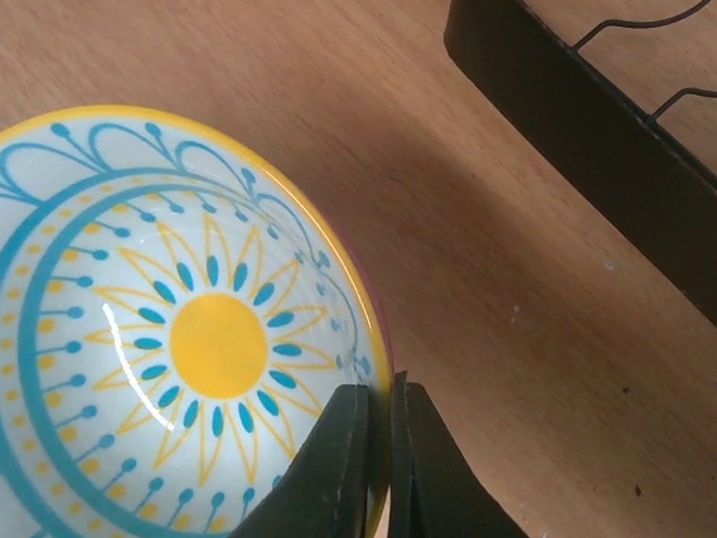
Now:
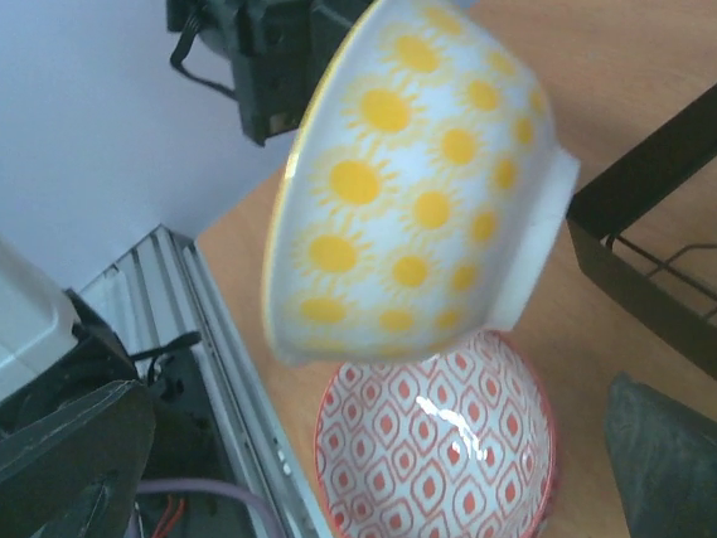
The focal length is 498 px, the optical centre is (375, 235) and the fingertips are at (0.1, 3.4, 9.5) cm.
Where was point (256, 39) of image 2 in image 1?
out of view
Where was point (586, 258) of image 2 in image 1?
[462, 14]
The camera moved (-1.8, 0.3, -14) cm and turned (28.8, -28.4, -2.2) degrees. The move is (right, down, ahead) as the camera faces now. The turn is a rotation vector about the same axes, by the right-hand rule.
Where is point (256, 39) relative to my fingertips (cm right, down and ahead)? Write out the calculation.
Match in image 1: out of view, so can't triangulate
Depth ≈ 20.4 cm
Right of the camera = (x − centre x) × depth / focal length = (256 − 375) × 20.4 / 498 = -4.9 cm
Down from the camera = (y − centre y) × depth / focal length = (39 − 235) × 20.4 / 498 = -8.0 cm
From the fingertips = (right, down, depth) − fingertips = (-4.9, -8.0, 20.4) − (0.1, 3.4, 9.5) = (-5.0, -11.4, 10.9) cm
Between the fingers? no
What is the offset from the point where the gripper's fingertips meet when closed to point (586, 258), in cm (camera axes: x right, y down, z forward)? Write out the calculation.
Match in image 1: (462, 14)
Lens distortion: small
Corrected for the turn = (462, 14) rotated by (-28.8, 28.4, 2.2) degrees = (753, 273)
Parallax in x = 753 − 586 = 167 px
Pixels from centre = 753 − 375 = 378 px
Depth = (focal length × move right − pixels from centre × move ahead) / parallax = (498 × (-1.8) − 378 × (-14)) / 167 = (-896.4 − (-5292)) / 167 = 4395.6 / 167 = 26.3 cm
Right of the camera = (x − centre x) × depth / focal length = (586 − 375) × 26.3 / 498 = 11.1 cm
Down from the camera = (y − centre y) × depth / focal length = (258 − 235) × 26.3 / 498 = 1.2 cm
From the fingertips = (right, down, depth) − fingertips = (11.1, 1.2, 26.3) − (0.1, 3.4, 9.5) = (11.0, -2.2, 16.8) cm
Between the fingers? no
